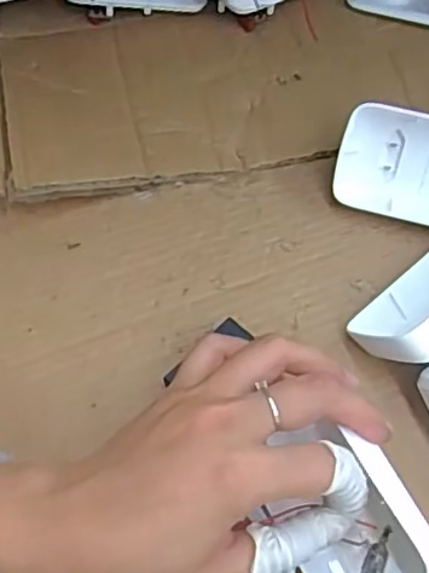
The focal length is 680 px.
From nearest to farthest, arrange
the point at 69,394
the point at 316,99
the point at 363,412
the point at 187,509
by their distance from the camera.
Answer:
the point at 187,509, the point at 363,412, the point at 69,394, the point at 316,99

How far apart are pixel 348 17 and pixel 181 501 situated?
1.193 ft

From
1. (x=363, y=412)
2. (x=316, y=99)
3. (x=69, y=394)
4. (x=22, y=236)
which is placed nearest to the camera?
(x=363, y=412)

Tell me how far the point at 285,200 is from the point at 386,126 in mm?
70

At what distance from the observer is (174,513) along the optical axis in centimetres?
24.3

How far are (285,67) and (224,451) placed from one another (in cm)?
29.0

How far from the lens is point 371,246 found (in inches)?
15.41

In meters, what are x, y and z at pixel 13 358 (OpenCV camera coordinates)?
(-0.107, 0.038, 0.364)

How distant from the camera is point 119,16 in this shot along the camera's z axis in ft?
1.535

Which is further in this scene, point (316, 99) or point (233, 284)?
point (316, 99)

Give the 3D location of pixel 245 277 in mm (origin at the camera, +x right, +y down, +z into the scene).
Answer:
(18, -5, 385)

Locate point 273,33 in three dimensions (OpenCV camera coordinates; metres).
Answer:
(0.040, -0.169, 0.468)

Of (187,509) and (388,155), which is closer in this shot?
(187,509)

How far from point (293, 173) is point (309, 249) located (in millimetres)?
54

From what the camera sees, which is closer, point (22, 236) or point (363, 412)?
point (363, 412)

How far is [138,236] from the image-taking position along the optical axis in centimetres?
40.2

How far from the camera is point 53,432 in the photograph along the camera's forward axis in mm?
343

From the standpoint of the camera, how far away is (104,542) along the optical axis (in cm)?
24.6

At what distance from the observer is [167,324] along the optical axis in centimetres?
37.3

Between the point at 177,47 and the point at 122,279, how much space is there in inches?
6.97

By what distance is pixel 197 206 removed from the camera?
41.0 centimetres

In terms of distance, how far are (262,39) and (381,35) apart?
80 millimetres

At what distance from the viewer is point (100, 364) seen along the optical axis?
0.361 m
